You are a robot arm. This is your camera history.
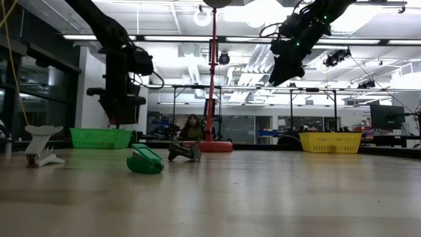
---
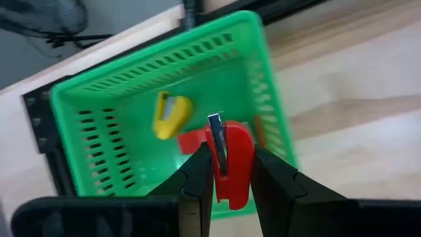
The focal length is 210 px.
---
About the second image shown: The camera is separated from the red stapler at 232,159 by 95 mm.
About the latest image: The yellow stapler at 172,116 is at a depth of 172 mm.
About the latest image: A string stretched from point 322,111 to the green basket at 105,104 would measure 181 mm.
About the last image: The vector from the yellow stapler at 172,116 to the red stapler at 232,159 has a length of 89 mm.
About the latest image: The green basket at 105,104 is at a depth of 187 mm.
